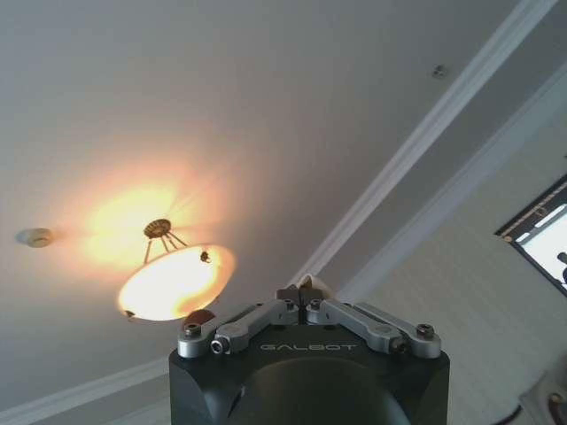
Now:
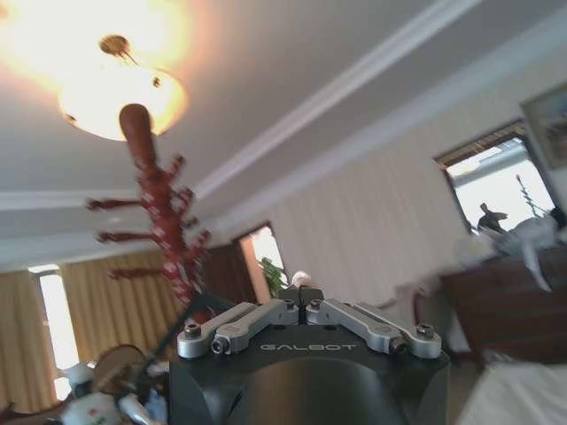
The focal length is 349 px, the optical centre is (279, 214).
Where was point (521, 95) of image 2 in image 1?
[562, 147]
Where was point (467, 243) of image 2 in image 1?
out of view
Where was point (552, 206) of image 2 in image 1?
out of view
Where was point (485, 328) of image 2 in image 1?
out of view
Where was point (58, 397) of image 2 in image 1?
out of view
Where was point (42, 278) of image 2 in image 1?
out of view
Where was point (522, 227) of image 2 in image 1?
out of view
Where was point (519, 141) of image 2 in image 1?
out of view
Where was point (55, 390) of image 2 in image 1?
out of view
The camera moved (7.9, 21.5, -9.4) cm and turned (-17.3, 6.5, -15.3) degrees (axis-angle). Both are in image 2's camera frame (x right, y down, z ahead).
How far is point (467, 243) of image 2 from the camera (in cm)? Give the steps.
In image 1: out of view, so can't triangulate
Estimated depth ≈ 291.8 cm
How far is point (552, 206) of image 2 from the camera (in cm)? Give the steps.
In image 1: out of view, so can't triangulate
Estimated depth ≈ 272.3 cm
